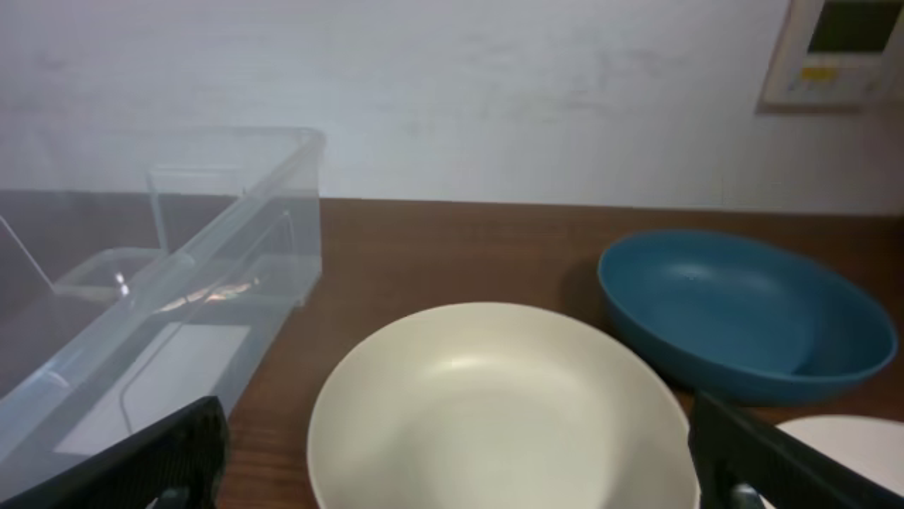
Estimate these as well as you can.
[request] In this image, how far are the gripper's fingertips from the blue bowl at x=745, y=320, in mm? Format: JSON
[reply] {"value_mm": 400}
